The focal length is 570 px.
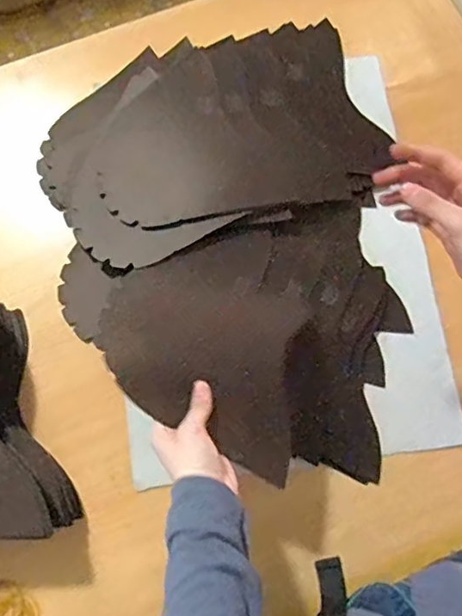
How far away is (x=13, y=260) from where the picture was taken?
27.99 inches

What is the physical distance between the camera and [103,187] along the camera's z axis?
27.33 inches

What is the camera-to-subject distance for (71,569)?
638 millimetres

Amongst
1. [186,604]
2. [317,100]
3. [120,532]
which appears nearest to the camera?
[186,604]

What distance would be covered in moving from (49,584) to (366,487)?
14.53 inches

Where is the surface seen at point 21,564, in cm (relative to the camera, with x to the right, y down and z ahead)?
(-22.8, 27.8, 63.0)

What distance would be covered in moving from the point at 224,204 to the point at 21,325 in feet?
0.935

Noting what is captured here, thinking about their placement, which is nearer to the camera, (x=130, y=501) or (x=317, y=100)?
(x=130, y=501)

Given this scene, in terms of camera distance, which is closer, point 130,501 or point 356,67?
point 130,501

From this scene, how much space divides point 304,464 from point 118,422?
22.4 centimetres

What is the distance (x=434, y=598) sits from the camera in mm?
438

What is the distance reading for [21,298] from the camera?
27.47 inches

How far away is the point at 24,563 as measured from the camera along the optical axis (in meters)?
0.630

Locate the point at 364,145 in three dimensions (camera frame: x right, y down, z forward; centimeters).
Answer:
(17.5, -21.3, 74.7)

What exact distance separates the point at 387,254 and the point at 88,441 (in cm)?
42.8

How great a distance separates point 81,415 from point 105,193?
26.8 cm

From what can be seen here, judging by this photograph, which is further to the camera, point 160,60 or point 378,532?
point 160,60

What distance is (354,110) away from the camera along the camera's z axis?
765 mm

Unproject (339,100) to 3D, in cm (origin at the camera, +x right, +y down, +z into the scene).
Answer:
(14.5, -27.8, 75.9)

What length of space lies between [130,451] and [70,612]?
17.7 cm

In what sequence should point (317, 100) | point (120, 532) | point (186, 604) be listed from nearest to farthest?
point (186, 604) → point (120, 532) → point (317, 100)

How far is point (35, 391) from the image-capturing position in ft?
2.176

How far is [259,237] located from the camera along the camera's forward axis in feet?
2.281
